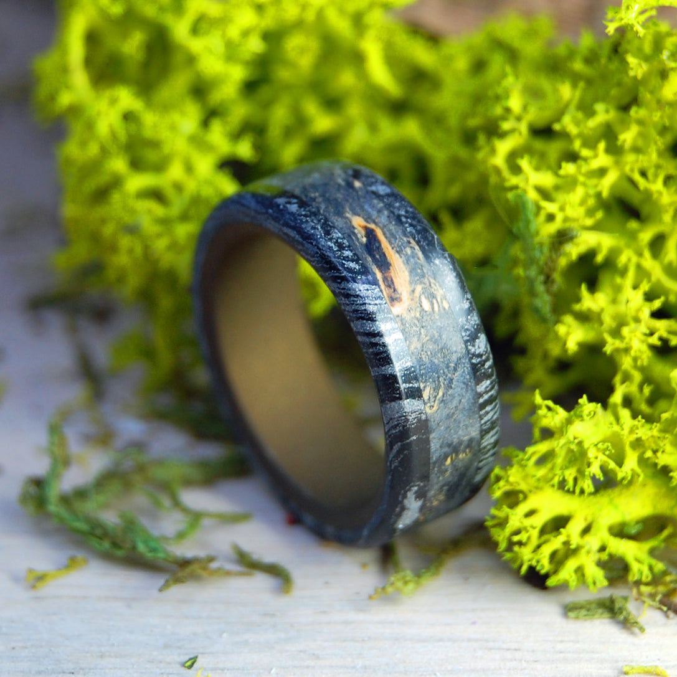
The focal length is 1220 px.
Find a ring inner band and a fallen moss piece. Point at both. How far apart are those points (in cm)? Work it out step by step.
Ring inner band: pixel (288, 378), depth ~ 7.4 cm
Fallen moss piece: pixel (127, 523), depth ~ 6.5 cm
Offset in the image plane ~ 1.1 cm
Depth offset = 7.4 - 6.5 = 0.9 cm
Total distance = sqrt(offset in the image plane**2 + depth offset**2) = sqrt(1.1**2 + 0.9**2) = 1.4 cm
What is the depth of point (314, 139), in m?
0.080
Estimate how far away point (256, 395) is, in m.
0.072
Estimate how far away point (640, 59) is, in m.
0.060
